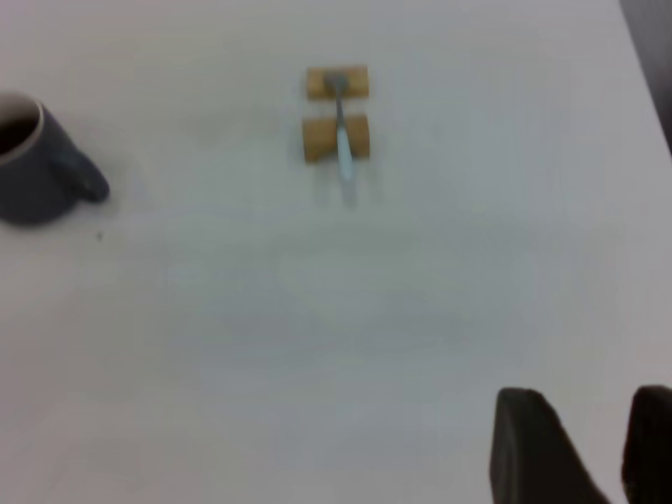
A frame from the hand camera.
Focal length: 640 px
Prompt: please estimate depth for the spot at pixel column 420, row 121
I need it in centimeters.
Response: Its depth is about 60.7 cm.

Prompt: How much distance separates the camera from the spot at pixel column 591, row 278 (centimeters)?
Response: It's 52.3 cm away.

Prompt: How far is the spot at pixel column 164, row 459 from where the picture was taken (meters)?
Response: The spot at pixel column 164, row 459 sits about 0.458 m away.

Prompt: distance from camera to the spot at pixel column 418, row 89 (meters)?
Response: About 0.625 m from the camera.

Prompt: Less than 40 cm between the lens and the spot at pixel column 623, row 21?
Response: nope

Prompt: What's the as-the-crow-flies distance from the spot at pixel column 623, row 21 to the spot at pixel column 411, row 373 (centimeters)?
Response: 44.9 cm or so.

